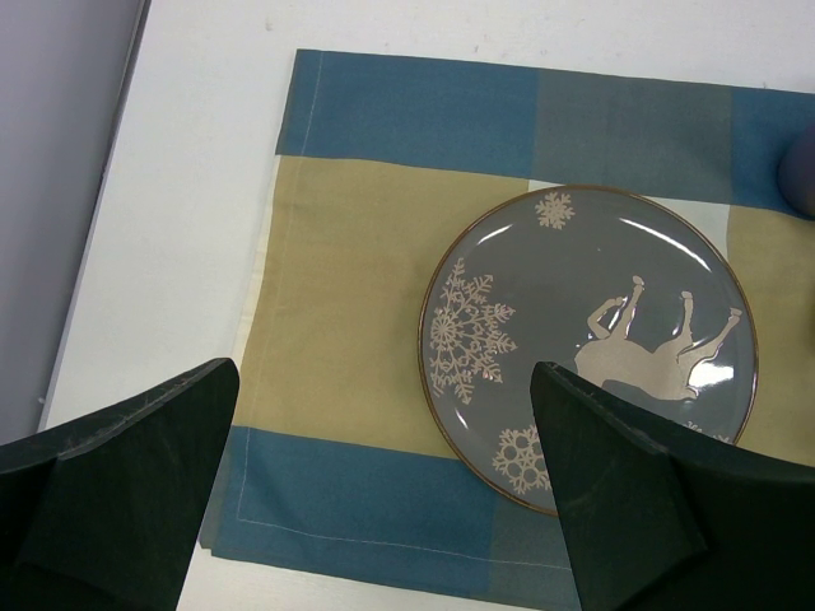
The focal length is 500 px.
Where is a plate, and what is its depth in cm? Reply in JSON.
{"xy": [586, 331], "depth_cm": 32.7}
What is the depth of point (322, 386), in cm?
33.3
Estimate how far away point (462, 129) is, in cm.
35.6
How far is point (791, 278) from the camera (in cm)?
32.8
